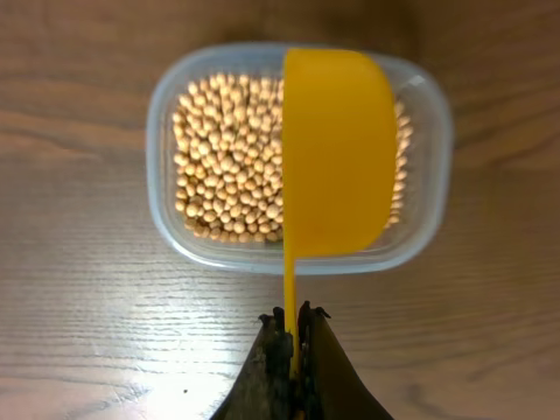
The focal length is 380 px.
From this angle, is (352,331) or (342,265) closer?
(342,265)

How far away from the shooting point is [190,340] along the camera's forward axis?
11.52 inches

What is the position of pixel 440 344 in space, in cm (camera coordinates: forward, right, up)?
(30.7, 13.1, -11.0)

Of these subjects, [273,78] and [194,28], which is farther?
[194,28]

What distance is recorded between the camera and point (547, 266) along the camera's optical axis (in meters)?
0.300

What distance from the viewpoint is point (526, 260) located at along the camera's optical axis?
0.977 feet

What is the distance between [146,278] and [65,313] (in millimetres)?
66

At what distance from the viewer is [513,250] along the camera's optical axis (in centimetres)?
29.5

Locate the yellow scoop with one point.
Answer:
(340, 152)

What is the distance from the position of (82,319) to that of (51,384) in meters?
0.061

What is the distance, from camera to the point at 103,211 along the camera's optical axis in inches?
10.61

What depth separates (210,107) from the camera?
0.207m

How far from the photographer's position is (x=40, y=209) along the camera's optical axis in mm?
266

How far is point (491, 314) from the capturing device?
0.304 metres

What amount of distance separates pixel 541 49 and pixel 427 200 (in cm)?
16.4

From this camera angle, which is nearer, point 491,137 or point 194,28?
point 194,28

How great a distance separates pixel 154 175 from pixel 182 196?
0.021 m

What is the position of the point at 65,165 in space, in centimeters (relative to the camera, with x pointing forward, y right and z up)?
(26.2, -14.8, 3.1)
